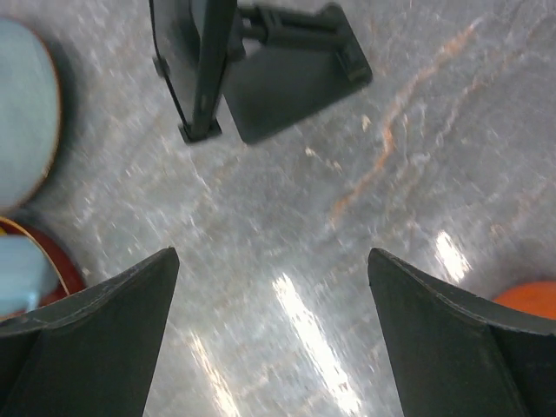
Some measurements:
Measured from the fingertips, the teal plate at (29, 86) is 37.7 centimeters away.
